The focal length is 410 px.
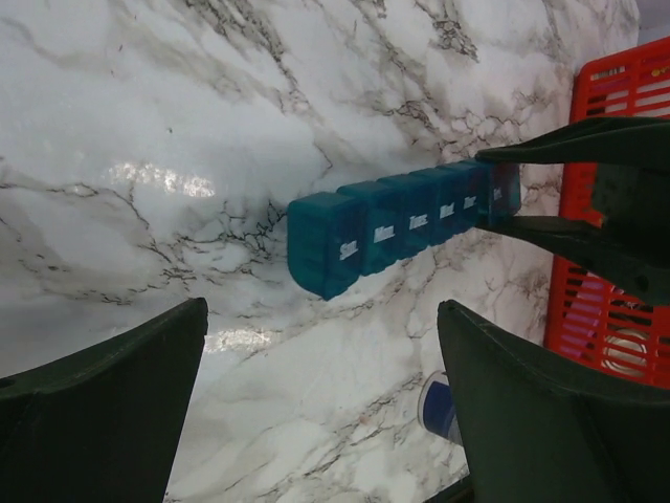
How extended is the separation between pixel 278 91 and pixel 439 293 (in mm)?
205

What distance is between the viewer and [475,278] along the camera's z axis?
0.38 meters

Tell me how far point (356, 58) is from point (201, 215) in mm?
133

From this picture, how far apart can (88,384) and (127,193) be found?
98 mm

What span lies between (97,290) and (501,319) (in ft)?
1.26

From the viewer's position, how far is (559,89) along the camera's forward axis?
0.48m

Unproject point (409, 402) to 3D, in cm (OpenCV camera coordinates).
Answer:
(5.6, 11.4, 31.9)

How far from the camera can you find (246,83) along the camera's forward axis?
7.42 inches

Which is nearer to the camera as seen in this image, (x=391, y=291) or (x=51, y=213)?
(x=51, y=213)

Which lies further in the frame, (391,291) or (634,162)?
(391,291)

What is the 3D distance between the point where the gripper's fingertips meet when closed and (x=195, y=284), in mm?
66

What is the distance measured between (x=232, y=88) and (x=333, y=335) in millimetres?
147

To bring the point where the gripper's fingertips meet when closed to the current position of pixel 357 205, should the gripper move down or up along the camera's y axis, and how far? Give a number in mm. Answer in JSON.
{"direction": "up", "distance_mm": 40}

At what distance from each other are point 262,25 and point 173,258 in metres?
0.12

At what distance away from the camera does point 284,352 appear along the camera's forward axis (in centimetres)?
22.3

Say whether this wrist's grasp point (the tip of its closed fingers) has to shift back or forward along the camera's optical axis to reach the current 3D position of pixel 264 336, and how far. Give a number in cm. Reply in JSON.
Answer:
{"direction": "forward", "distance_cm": 6.3}

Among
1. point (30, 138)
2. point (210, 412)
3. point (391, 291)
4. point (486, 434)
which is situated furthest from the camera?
point (391, 291)

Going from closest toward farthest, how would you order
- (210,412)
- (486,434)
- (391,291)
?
1. (486,434)
2. (210,412)
3. (391,291)

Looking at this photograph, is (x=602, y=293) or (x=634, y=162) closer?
(x=634, y=162)

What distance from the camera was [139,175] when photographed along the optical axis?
0.525 ft

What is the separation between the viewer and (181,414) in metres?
0.13

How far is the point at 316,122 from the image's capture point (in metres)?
0.22

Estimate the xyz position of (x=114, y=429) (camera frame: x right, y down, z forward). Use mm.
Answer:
(-49, 38, 89)

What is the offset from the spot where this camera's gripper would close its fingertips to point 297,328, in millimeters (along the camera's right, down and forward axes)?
(-16, 21, 79)

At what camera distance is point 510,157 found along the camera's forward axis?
253mm

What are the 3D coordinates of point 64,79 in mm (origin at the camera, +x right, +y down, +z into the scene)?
(-94, -61, 139)

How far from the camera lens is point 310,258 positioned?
169mm
